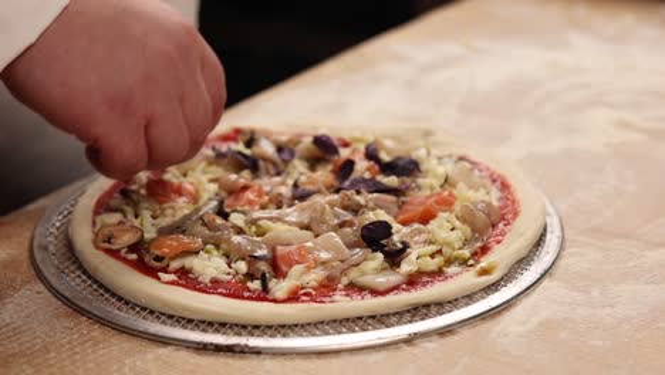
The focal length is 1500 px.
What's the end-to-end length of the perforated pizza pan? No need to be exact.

29 cm

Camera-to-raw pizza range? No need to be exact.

95 cm

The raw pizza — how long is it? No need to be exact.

30 cm

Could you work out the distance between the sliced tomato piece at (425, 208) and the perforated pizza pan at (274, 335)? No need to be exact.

16 cm

